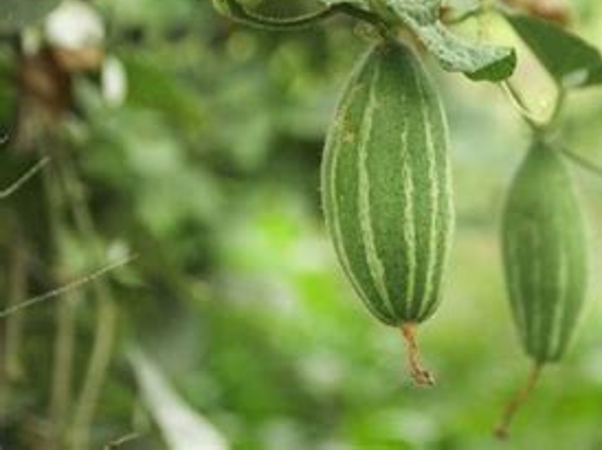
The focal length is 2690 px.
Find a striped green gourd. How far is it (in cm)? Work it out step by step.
Pixel: (392, 189)
Edge pixels: (383, 45), (422, 383)
Apparent size = sqrt((422 - 383)^2 + (383 - 45)^2) = 340 px
True size ≈ 9.3 cm
Depth = focal length * true size / apparent size = 2690 * 9.3 / 340 = 73.6 cm
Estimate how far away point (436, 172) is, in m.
0.734
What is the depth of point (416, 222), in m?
0.728
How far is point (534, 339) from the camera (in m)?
0.858
